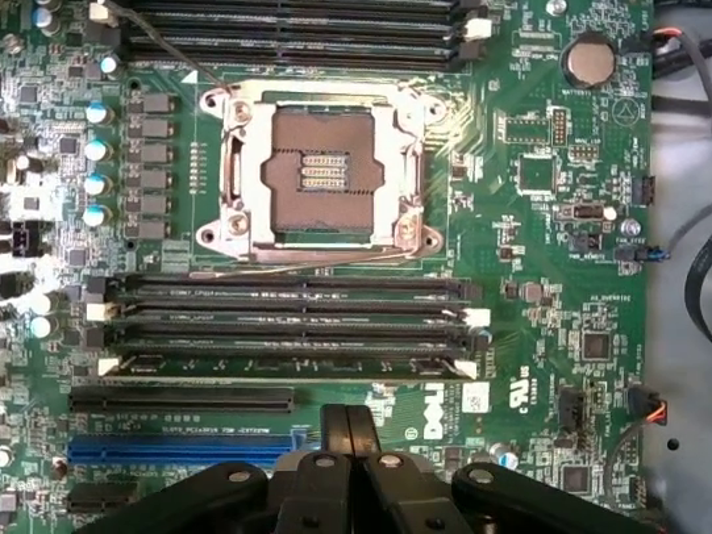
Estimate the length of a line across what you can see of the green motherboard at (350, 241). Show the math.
True span ≈ 25.6 cm
Endpoints: (46, 239), (644, 244)
Span in pixels = √((644 - 46)² + (244 - 239)²) = 598 px
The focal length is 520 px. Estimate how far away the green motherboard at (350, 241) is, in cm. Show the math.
Distance from the camera = focal length · true span / span in pixels = 520 · 25.6 / 598 = 22.3 cm
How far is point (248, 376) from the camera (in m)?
0.21
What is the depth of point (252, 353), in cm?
21.6
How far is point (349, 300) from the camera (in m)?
0.22
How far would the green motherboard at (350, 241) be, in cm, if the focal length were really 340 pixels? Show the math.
Distance from the camera = focal length · true span / span in pixels = 340 · 25.6 / 598 = 14.6 cm
